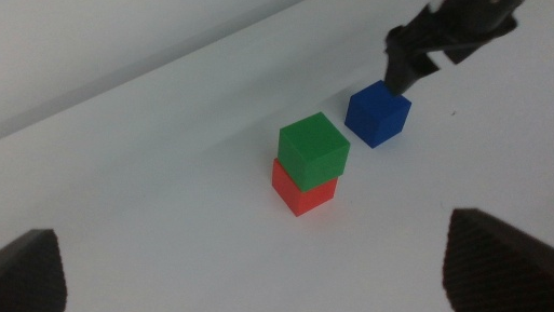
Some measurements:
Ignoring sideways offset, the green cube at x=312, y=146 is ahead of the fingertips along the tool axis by 32.1 cm.
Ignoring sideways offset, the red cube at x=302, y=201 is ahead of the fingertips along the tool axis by 34.1 cm.
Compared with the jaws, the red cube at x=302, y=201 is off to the right.
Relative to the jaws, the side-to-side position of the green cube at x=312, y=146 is 7.2 cm to the right.
